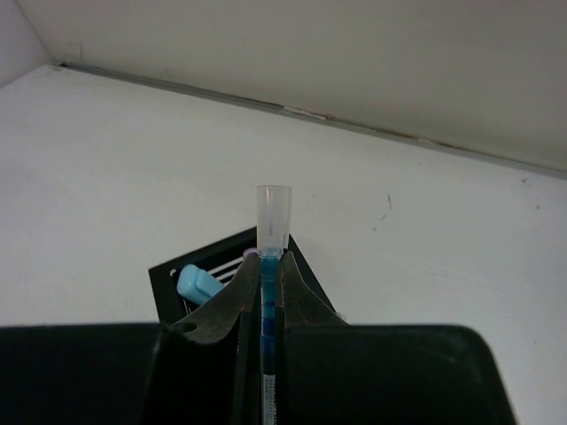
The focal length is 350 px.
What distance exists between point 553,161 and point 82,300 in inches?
24.37

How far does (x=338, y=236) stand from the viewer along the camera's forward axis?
41.4 centimetres

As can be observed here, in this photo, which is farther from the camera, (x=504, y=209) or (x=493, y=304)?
(x=504, y=209)

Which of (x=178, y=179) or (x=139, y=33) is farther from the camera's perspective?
(x=139, y=33)

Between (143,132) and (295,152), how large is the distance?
0.871 ft

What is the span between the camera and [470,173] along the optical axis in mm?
461

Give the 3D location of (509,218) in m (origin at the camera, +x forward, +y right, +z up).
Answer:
(0.409, 0.265, -0.004)

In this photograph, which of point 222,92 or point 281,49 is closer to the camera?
point 281,49

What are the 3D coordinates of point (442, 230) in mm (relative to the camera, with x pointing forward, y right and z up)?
(407, 183, -18)

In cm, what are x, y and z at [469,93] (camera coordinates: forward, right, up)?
(45.7, 24.3, 16.0)

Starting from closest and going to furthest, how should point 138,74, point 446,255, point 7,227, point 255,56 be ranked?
point 446,255
point 7,227
point 255,56
point 138,74

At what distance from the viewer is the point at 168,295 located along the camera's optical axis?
0.774ft

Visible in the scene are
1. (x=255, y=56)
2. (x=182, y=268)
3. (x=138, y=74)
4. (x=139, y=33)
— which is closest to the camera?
(x=182, y=268)

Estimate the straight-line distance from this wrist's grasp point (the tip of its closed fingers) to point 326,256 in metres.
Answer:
0.256

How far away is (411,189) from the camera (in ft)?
1.482

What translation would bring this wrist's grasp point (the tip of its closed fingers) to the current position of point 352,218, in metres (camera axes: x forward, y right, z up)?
(0.281, 0.087, 0.015)

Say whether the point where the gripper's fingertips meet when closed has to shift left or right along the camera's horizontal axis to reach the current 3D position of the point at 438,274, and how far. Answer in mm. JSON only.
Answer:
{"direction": "right", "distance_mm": 169}

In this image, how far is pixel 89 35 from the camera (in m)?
0.704

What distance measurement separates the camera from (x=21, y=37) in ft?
2.467

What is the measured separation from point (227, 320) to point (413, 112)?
511 millimetres

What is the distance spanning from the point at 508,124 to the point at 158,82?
617mm

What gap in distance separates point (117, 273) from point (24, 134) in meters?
0.399

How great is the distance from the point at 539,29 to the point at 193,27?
0.487 m

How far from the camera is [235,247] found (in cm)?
26.4

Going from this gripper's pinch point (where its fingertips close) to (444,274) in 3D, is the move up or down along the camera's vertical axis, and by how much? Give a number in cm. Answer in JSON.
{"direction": "down", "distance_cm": 4.4}

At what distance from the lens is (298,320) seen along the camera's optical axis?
0.077 meters

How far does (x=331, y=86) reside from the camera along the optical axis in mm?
543
